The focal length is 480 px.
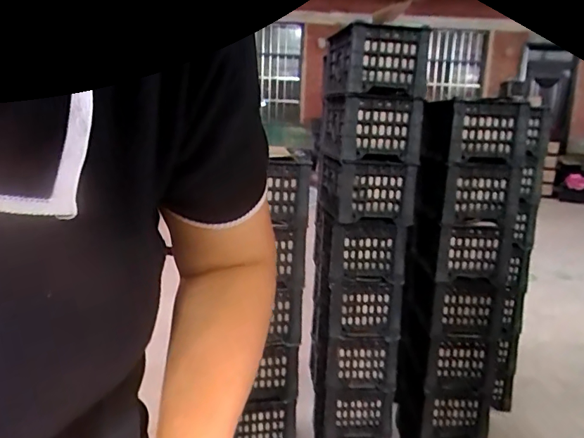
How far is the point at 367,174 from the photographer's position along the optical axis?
4.017 feet

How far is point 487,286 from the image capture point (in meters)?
1.292

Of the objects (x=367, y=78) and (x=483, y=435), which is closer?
(x=367, y=78)

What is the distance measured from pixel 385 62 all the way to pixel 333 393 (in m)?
0.905

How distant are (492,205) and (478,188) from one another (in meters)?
0.059

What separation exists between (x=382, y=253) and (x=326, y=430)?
1.869ft

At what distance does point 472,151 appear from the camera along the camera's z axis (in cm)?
121.7

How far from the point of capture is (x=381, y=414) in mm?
1374

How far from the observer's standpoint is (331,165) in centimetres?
130.6

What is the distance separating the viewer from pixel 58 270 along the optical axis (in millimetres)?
233

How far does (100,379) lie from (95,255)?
91mm

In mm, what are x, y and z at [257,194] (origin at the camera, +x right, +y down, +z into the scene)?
(-25, -18, 347)

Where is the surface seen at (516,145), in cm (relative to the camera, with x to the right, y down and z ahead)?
(56.7, -18.6, 120.7)

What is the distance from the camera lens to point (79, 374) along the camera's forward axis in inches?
10.84

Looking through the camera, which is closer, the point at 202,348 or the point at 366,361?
the point at 202,348

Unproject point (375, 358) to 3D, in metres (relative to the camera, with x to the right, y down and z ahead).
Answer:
(0.234, 0.392, 1.340)

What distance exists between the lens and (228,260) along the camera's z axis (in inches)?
13.88

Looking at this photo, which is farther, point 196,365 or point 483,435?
point 483,435

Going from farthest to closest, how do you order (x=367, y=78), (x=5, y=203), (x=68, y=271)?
(x=367, y=78)
(x=68, y=271)
(x=5, y=203)

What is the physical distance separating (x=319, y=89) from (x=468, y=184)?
72.8 cm

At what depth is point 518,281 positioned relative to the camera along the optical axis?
5.602ft

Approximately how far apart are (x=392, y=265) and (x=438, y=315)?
0.196m

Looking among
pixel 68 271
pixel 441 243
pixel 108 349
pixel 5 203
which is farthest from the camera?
pixel 441 243
